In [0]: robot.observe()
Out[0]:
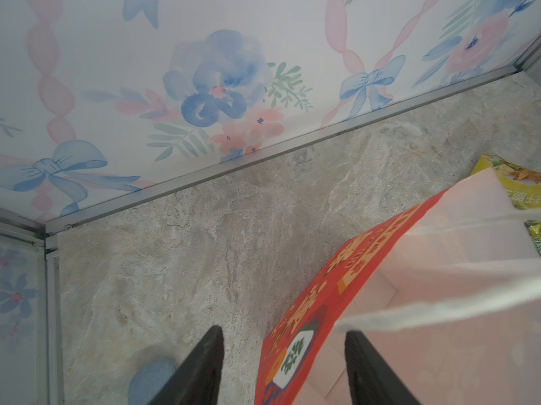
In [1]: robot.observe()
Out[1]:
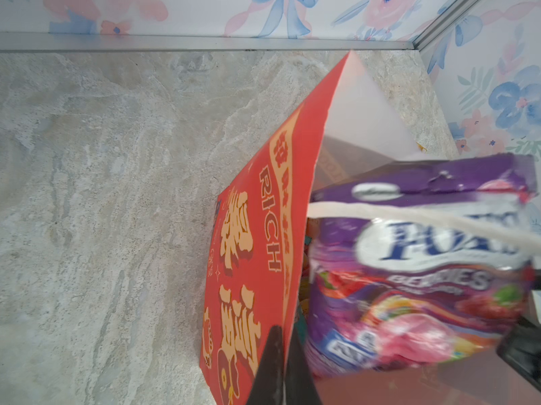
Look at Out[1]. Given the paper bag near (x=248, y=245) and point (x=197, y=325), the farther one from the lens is point (x=197, y=325).
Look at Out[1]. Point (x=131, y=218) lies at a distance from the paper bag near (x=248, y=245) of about 22.8 centimeters.
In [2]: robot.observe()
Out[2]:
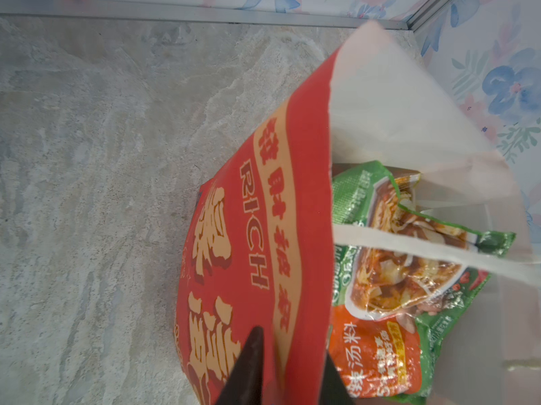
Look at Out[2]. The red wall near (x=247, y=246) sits 9.5 centimeters from the camera.
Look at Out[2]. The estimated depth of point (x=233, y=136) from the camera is 34.0 centimeters.
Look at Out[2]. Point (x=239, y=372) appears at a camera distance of 6.4 centimeters.
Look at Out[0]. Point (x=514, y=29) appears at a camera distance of 47.9 centimeters.
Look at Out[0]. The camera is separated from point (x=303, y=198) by 43.5 centimeters.
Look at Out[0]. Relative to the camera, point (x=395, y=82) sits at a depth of 48.4 centimeters.
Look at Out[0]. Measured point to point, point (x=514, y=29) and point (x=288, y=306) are 74.7 centimeters apart.
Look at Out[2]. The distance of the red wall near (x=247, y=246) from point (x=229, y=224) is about 2.1 centimeters.
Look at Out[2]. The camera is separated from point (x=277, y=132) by 7.5 centimeters.
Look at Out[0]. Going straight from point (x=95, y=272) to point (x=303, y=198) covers 37.4 centimeters.
